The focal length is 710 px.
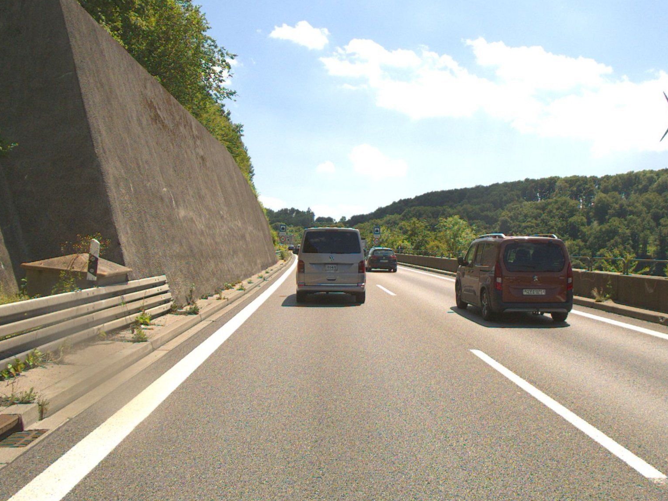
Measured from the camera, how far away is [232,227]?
28.8 m

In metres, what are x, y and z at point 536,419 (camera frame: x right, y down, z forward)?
(1.83, 1.46, 6.41)

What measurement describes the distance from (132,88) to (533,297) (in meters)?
10.1

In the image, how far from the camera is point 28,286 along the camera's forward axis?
412 inches

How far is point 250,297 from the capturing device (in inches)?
829

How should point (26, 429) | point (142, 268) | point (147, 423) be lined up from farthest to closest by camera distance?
point (142, 268) → point (147, 423) → point (26, 429)

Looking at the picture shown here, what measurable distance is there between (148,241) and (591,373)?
8.95 meters

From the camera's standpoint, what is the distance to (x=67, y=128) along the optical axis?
1243 centimetres

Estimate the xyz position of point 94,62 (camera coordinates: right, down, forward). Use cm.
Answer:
(-463, -347, 1378)

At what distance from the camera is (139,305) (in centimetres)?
1198

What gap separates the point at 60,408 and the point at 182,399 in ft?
3.73

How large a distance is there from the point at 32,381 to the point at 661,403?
21.1 ft

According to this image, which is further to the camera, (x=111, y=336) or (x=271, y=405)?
(x=111, y=336)

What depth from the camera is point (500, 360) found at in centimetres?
984

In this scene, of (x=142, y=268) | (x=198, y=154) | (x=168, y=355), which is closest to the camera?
(x=168, y=355)

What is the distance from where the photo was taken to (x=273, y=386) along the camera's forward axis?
311 inches

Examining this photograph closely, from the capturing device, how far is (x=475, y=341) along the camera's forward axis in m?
11.8

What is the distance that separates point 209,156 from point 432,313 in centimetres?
1397

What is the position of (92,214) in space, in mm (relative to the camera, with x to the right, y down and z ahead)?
(-4154, -599, 12313)

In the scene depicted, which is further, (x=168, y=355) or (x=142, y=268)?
(x=142, y=268)

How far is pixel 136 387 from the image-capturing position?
7.61 meters

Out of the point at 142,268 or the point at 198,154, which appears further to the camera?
the point at 198,154

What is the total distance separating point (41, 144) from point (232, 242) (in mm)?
15417
